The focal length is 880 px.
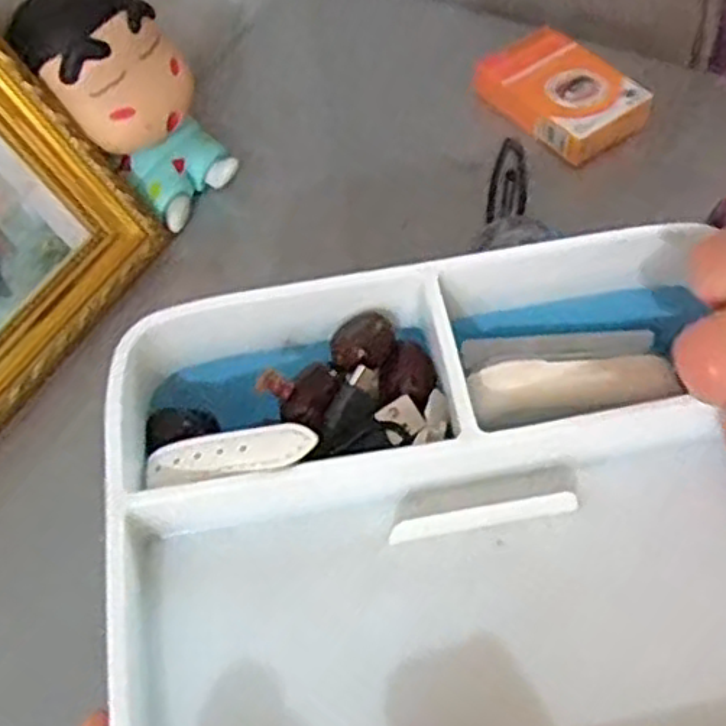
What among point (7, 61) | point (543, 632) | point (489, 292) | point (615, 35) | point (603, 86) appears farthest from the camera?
point (615, 35)

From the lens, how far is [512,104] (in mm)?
498

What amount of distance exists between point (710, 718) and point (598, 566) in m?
0.046

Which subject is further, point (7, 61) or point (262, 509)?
point (7, 61)

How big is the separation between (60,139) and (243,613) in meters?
0.271

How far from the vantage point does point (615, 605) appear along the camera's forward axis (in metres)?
0.238

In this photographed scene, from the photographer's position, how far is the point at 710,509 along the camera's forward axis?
0.244 meters

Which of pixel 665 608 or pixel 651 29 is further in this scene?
pixel 651 29

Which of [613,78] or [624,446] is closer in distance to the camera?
[624,446]

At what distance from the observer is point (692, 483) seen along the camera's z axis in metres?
0.248

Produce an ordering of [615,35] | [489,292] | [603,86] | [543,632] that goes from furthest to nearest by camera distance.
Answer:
[615,35] > [603,86] > [489,292] > [543,632]

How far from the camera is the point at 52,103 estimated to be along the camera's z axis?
16.20 inches

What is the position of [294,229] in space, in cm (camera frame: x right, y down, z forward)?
(-3.9, -7.7, 50.3)

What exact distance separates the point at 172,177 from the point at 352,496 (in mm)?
267

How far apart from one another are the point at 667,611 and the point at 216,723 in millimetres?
122

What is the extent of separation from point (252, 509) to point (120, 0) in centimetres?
28.6

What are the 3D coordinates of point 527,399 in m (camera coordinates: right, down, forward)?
(0.051, 0.011, 0.272)

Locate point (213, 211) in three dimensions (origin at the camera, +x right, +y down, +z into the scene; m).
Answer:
(-0.083, -0.084, 0.489)

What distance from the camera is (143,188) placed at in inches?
17.79

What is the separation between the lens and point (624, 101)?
0.472 m

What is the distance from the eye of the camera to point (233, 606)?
240 millimetres

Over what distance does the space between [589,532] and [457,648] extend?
50 millimetres

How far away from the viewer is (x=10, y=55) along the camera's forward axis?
0.400 meters
